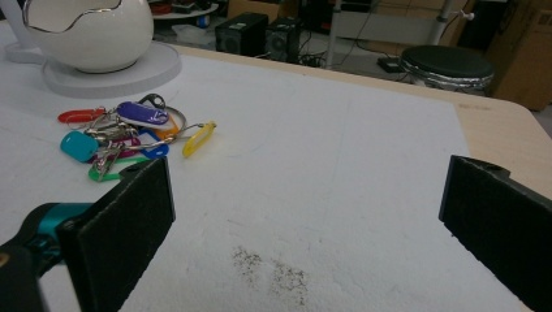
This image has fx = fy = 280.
The surface at x=336, y=134 sits 29 centimetres from the camera.
The surface at x=137, y=265 sits 7 centimetres from the camera.
The surface at x=64, y=139 sits 25 centimetres from the camera.
The surface at x=219, y=46 sits 161 centimetres from the camera.
The surface at x=378, y=105 sits 34 centimetres from the camera.
The surface at x=82, y=92 sits 32 centimetres from the camera.
From the viewpoint of this photo, the surface at x=533, y=64 is 156 centimetres away.
The distance from the surface at x=219, y=46 to the surface at x=378, y=105 is 146 centimetres.
